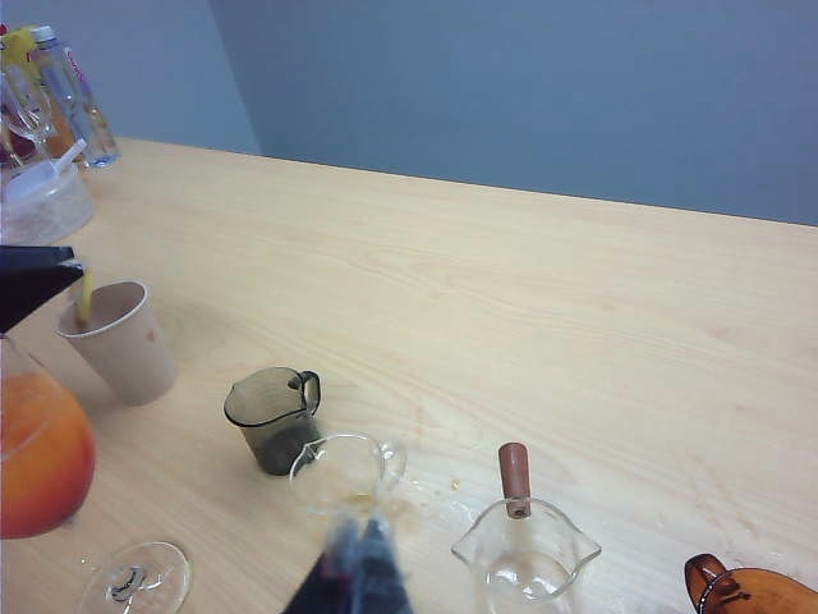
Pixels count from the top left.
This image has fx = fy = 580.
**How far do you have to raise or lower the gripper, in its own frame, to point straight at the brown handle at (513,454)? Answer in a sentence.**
Shift 19.0 centimetres down.

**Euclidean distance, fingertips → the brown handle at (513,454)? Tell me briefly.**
About 28.5 centimetres.

